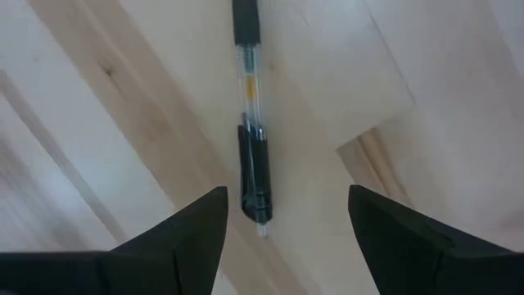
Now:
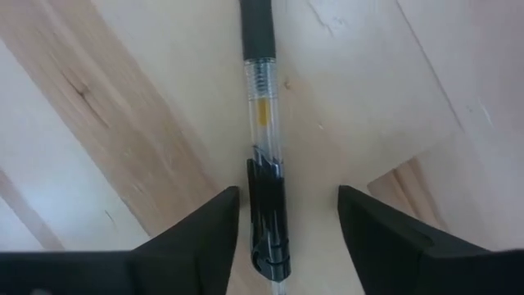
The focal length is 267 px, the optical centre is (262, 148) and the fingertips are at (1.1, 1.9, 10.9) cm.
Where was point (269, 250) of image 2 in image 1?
[255, 198]
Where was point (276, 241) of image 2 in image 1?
[260, 191]
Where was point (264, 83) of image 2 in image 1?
[251, 64]
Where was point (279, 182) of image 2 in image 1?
[263, 143]
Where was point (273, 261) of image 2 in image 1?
[258, 207]
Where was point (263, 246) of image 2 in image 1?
[250, 194]
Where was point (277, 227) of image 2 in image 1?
[261, 180]
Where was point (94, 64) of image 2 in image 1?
[118, 49]
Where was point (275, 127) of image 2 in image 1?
[259, 99]
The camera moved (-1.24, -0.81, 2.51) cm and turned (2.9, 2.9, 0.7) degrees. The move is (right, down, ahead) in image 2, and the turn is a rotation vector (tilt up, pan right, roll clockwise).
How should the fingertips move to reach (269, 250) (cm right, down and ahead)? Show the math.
Same point in image 1: (255, 198)
Lens distortion: small
With the camera's turn undone = (255, 198) rotated by (-2.9, -2.9, -0.7) degrees = (242, 212)
Parallax in y = 212 - 250 = -38 px
Pixels from centre = 212 - 148 = 64 px
Depth = (focal length * move down - pixels from centre * move ahead) / parallax = (267 * (-0.81) - 64 * 2.51) / (-38) = (-216.27 - 160.64) / (-38) = -376.91 / (-38) = 9.9 cm
Right of the camera = (x - centre x) * depth / focal length = (269 - 262) * 9.9 / 267 = 0.3 cm
Down from the camera = (y - centre y) * depth / focal length = (250 - 148) * 9.9 / 267 = 3.8 cm
Offset = (right, down, depth) - fingertips = (0.3, 3.8, 9.9) - (1.1, 1.9, 10.9) = (-0.8, 1.9, -1.0) cm
Between the fingers? maybe
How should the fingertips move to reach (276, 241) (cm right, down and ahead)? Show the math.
Same point in image 1: (260, 191)
Lens distortion: small
With the camera's turn undone = (260, 191) rotated by (-2.9, -2.9, -0.7) degrees = (247, 205)
Parallax in y = 205 - 241 = -36 px
Pixels from centre = 205 - 148 = 57 px
Depth = (focal length * move down - pixels from centre * move ahead) / parallax = (267 * (-0.81) - 57 * 2.51) / (-36) = (-216.27 - 143.07) / (-36) = -359.34 / (-36) = 10.0 cm
Right of the camera = (x - centre x) * depth / focal length = (276 - 262) * 10.0 / 267 = 0.5 cm
Down from the camera = (y - centre y) * depth / focal length = (241 - 148) * 10.0 / 267 = 3.5 cm
Offset = (right, down, depth) - fingertips = (0.5, 3.5, 10.0) - (1.1, 1.9, 10.9) = (-0.6, 1.6, -0.9) cm
Between the fingers? maybe
